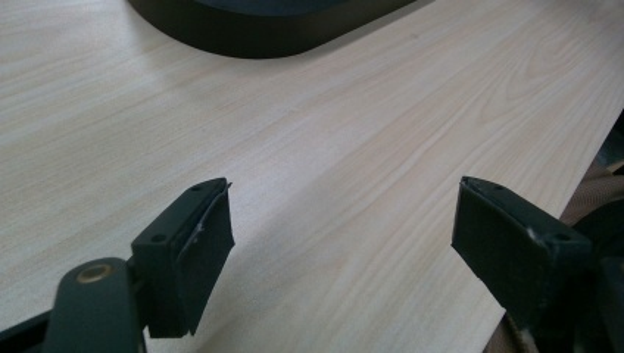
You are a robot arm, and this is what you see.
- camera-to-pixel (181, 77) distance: 169mm
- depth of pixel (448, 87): 220mm
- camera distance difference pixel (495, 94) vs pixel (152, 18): 55mm
